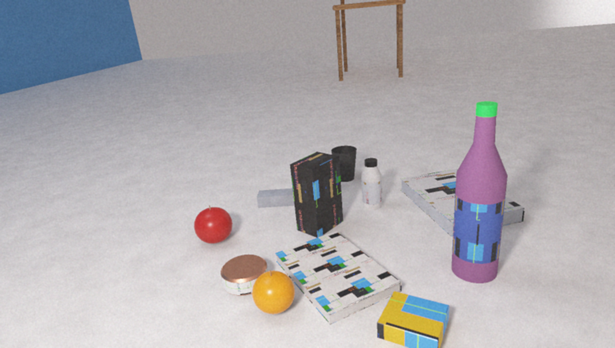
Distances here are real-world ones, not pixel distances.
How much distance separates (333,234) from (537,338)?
15.58 inches

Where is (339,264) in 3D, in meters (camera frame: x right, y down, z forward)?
(0.058, 0.165, 0.742)

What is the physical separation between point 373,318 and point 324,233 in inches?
10.74

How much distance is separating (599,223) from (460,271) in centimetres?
36.0

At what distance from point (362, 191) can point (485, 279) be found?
0.353 metres

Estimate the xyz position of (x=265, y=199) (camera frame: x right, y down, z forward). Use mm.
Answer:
(-105, 65, 1021)

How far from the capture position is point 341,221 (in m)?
0.923

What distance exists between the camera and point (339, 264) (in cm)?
74.0

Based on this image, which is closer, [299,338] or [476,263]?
[299,338]

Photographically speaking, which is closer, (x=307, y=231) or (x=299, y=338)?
(x=299, y=338)

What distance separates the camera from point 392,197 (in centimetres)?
101.8

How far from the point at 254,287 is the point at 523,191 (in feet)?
2.337

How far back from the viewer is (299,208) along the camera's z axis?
87.7 cm

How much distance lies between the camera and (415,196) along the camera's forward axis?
0.974m

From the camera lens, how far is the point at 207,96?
2.548 meters

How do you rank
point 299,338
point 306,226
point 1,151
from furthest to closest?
point 1,151 > point 306,226 > point 299,338

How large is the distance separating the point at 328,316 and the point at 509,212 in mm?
464

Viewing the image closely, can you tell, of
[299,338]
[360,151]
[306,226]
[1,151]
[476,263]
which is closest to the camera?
[299,338]

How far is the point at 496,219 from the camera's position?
645mm

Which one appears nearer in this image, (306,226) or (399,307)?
(399,307)

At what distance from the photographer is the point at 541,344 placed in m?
0.561

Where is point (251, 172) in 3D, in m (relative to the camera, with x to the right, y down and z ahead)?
(-0.175, -0.003, 1.263)

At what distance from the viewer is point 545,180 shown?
102.8cm
